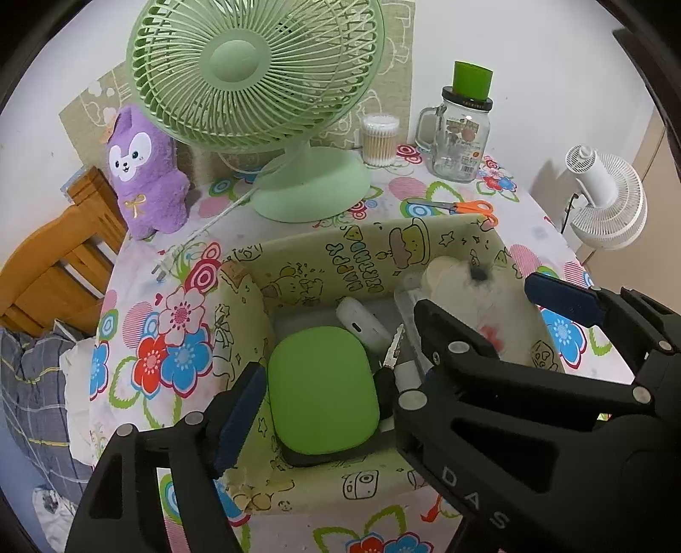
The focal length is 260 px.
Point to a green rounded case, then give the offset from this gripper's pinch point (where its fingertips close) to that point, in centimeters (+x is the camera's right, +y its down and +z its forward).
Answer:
(321, 389), offset (-1.5, 2.8, 4.0)

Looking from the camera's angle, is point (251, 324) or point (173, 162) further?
point (173, 162)

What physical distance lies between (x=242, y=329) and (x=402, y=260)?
0.126 m

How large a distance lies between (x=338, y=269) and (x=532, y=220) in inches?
12.84

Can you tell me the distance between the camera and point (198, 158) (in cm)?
35.0

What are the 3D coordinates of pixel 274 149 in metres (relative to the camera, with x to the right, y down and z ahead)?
(-0.069, -0.147, 0.224)

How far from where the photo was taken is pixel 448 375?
0.240 ft

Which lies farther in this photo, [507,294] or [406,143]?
[406,143]

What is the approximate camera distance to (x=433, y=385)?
2.74 inches

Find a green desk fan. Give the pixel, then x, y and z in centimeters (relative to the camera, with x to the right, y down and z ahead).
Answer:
[260,84], at (-6.1, -15.6, 13.7)

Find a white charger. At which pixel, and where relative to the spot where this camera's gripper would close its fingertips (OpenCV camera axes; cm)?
(362, 326), offset (1.4, -1.4, 5.9)

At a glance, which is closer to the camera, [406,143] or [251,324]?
[251,324]

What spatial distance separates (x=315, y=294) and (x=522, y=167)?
673 mm

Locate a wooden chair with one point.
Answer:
(55, 255)

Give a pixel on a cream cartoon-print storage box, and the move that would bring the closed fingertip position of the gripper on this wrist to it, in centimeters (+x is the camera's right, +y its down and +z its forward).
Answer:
(324, 263), offset (-1.4, -5.8, 5.4)

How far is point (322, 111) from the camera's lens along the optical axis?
180mm

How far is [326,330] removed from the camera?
0.630 feet

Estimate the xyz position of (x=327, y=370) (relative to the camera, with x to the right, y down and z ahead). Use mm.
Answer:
(-11, 51, 177)

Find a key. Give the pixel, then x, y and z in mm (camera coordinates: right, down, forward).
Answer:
(394, 346), at (38, 37, 192)

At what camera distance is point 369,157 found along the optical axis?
0.369 m

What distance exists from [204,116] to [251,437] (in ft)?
0.778

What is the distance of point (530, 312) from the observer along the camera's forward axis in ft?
0.442

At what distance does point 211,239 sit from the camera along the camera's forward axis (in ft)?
1.032
